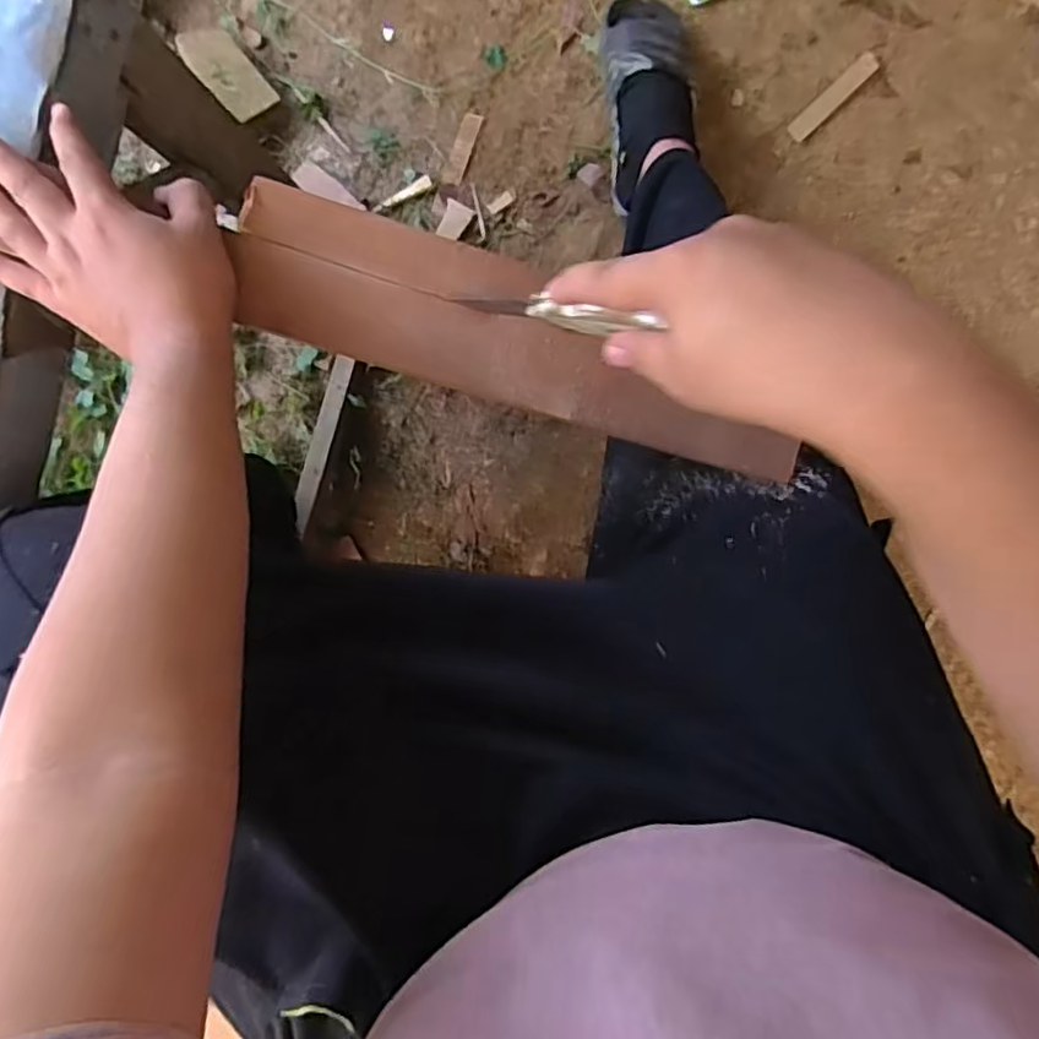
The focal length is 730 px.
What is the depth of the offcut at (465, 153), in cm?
102.3
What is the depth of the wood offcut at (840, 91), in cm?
94.1
